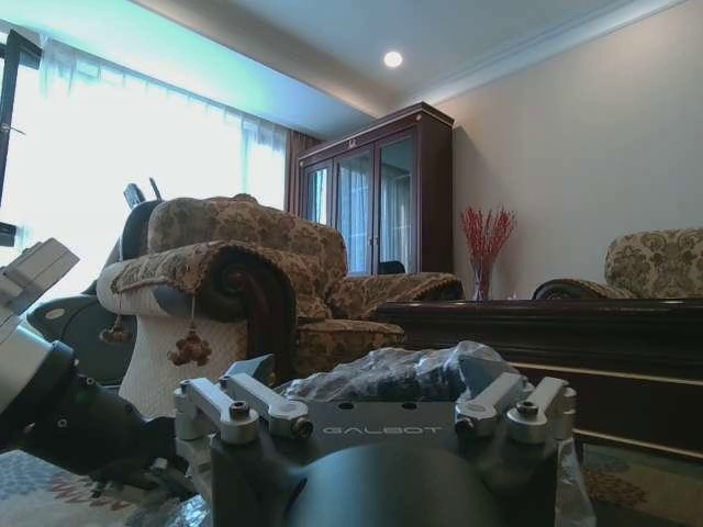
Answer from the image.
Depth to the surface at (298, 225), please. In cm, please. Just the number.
210.0

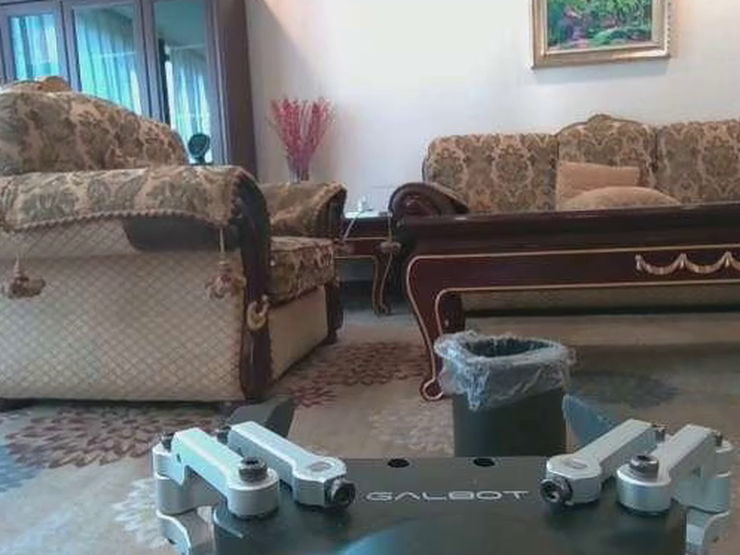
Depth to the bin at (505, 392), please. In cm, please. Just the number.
100.7

